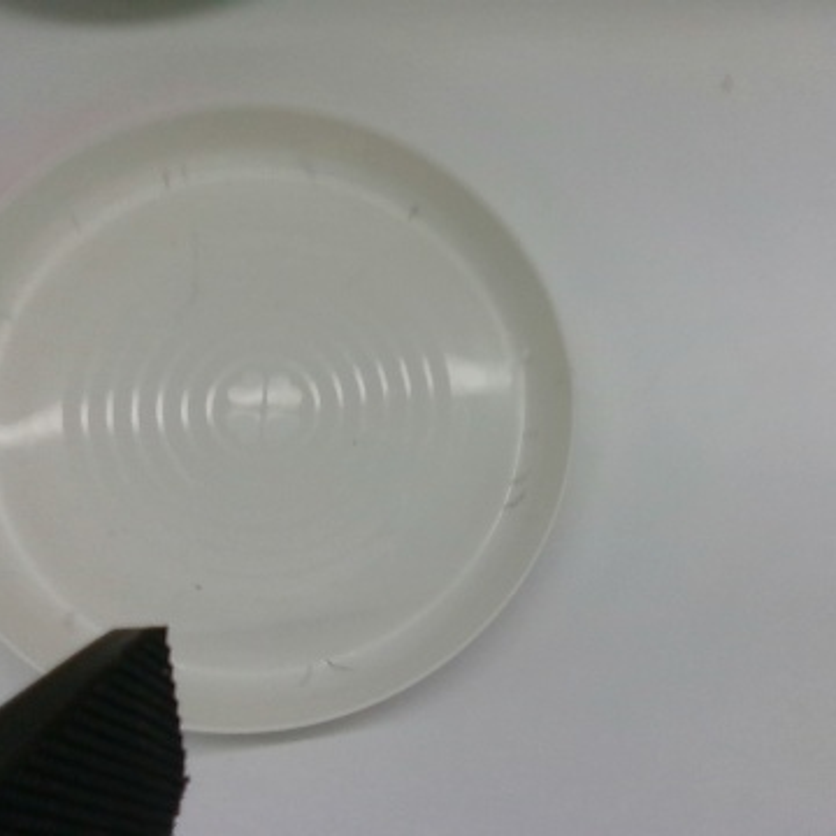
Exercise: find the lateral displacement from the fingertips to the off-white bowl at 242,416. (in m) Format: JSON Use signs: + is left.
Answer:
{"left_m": 0.082}
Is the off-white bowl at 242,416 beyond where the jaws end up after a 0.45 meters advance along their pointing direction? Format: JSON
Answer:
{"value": false}
